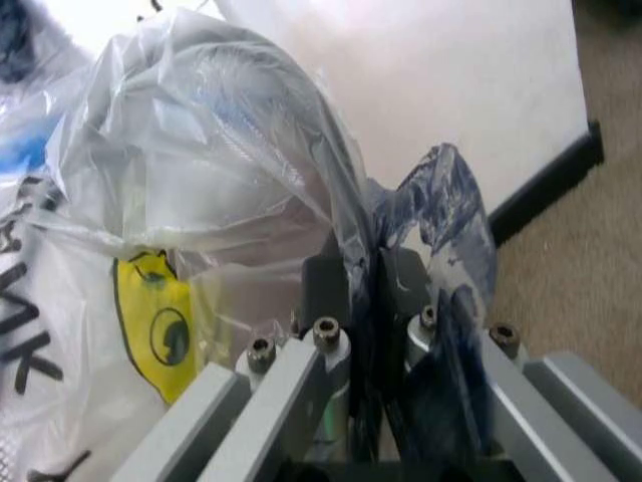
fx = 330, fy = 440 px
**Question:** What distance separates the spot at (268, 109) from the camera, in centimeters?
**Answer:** Roughly 13.3 centimeters from the viewpoint.

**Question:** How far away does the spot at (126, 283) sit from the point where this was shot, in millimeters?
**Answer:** Depth: 169 millimeters.

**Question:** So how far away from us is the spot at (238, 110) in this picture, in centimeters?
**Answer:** Looks like 13.8 centimeters.

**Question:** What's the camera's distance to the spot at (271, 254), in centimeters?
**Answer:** 15.6 centimeters or so.

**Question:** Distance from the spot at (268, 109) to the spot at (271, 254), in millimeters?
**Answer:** Close to 50 millimeters.

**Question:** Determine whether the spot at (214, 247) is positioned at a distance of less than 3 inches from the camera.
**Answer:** No.

